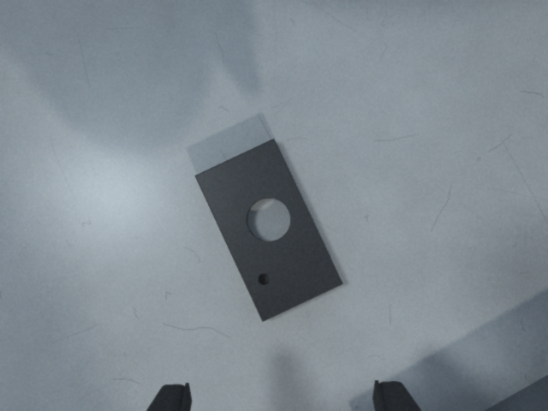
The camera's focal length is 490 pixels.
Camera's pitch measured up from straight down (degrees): 3
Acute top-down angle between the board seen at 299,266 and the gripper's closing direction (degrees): 66
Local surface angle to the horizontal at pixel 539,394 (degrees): 90
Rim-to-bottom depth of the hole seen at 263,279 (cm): 0.6
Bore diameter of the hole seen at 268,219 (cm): 1.8
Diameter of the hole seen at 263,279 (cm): 0.5
